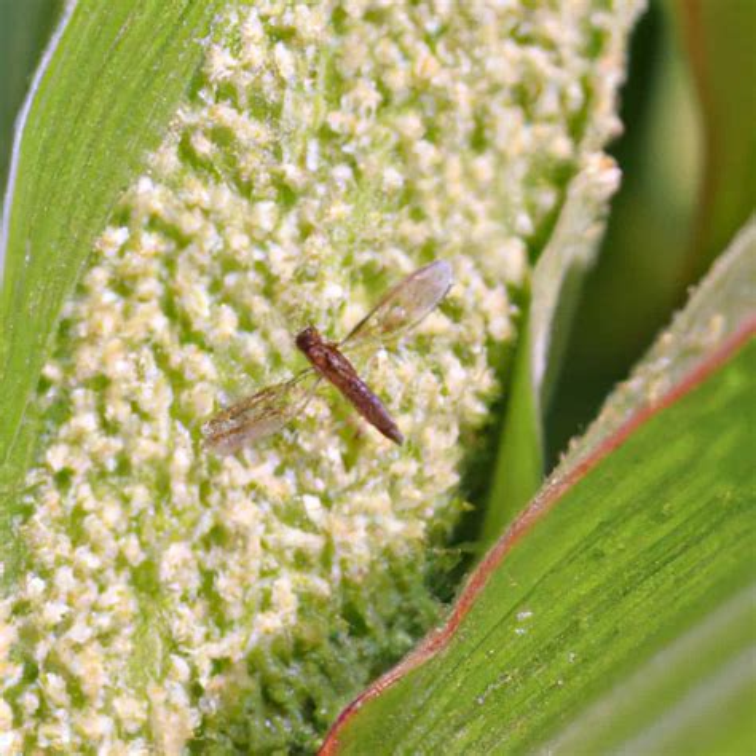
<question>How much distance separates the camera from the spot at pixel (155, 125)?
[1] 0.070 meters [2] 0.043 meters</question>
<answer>[1]</answer>
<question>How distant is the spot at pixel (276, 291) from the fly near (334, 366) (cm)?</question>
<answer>0.4 centimeters</answer>
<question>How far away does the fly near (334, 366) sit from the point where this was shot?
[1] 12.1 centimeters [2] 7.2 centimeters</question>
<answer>[2]</answer>
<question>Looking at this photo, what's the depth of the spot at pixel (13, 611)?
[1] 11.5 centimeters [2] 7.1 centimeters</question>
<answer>[2]</answer>
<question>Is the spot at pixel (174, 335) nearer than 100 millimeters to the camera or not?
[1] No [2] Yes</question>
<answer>[2]</answer>
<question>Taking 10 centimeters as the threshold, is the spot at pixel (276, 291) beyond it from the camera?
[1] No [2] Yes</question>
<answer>[1]</answer>
